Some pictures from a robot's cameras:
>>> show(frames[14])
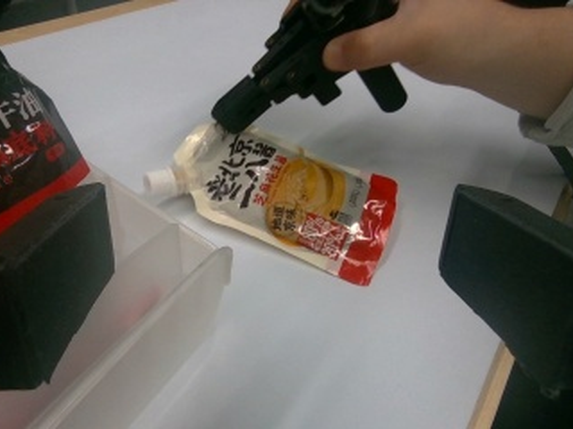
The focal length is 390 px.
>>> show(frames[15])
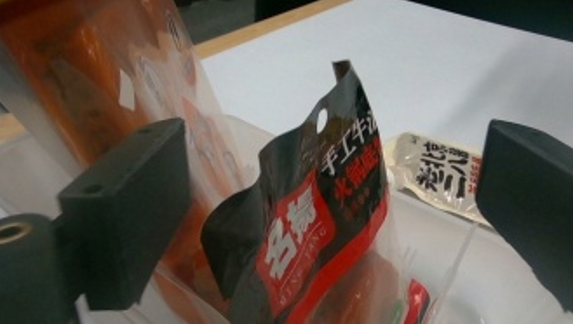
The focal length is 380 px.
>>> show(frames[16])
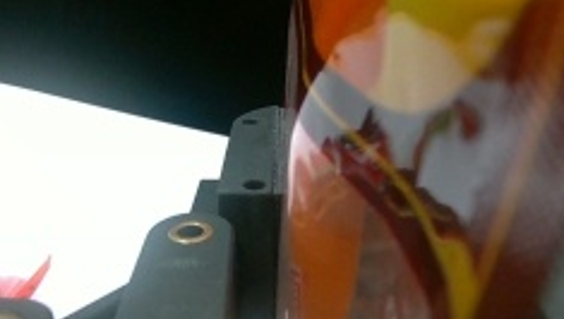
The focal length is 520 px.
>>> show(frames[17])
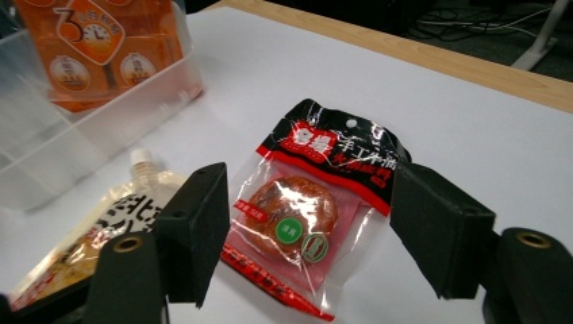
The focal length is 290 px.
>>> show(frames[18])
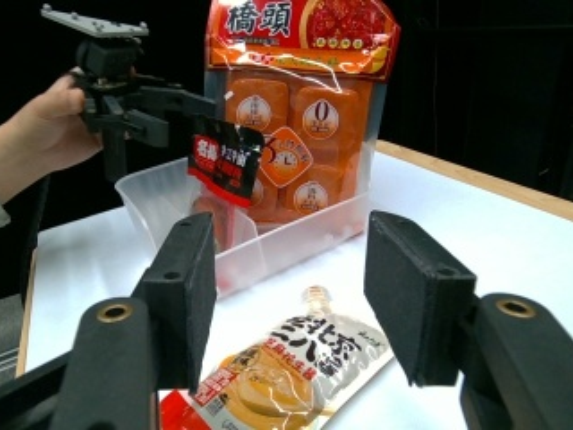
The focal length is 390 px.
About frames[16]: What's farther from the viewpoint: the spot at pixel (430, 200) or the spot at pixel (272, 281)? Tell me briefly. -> I'd go with the spot at pixel (272, 281).
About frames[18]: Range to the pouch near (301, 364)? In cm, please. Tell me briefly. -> It's roughly 25.9 cm from the lens.
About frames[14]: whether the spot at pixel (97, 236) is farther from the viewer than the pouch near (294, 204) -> no
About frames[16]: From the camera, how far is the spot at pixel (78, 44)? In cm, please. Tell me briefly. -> It's 124.6 cm away.
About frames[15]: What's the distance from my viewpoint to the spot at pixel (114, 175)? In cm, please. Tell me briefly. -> About 7.3 cm from the camera.
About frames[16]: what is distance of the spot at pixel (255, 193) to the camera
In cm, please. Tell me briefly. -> It's about 8.9 cm away.
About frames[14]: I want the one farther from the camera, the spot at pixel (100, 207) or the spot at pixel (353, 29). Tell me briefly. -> The spot at pixel (353, 29), by depth.
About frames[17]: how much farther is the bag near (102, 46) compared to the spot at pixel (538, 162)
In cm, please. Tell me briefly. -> Depth difference is 7.5 cm.
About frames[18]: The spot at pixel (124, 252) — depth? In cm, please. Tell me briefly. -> Depth: 43.4 cm.
